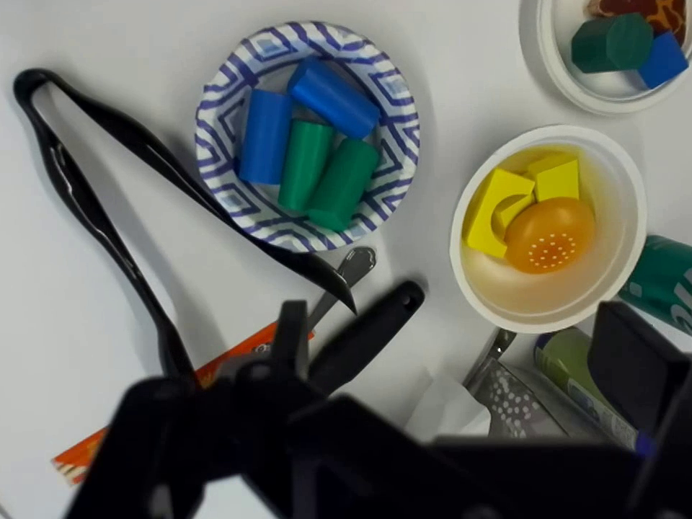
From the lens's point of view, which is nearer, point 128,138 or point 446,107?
point 128,138

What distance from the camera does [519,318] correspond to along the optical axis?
0.424 meters

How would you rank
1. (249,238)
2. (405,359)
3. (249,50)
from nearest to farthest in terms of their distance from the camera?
1. (249,50)
2. (249,238)
3. (405,359)

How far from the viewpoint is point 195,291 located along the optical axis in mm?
413

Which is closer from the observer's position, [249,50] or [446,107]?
[249,50]

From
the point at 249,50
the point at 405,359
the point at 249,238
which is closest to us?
the point at 249,50

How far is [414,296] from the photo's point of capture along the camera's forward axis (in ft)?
1.429

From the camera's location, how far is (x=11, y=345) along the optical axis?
1.289ft

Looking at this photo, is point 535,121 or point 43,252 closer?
point 43,252

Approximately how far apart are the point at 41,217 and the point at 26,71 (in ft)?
0.320

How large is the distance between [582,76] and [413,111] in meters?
0.157

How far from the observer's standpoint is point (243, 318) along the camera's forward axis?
42.6cm

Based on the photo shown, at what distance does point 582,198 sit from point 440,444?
1.291 feet

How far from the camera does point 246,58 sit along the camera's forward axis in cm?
34.4

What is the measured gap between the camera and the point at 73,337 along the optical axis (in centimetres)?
40.0

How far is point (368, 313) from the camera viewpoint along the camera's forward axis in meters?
0.432

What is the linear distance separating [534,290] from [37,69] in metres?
0.400

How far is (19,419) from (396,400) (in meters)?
0.304

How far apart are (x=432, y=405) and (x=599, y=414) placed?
13.8cm

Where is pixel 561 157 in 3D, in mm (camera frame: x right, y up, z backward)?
(166, 79, -407)

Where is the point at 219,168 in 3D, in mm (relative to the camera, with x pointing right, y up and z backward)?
(-86, 62, -360)

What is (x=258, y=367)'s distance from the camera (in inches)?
4.55

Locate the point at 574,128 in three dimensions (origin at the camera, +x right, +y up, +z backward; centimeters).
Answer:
(16.0, 9.2, -37.0)
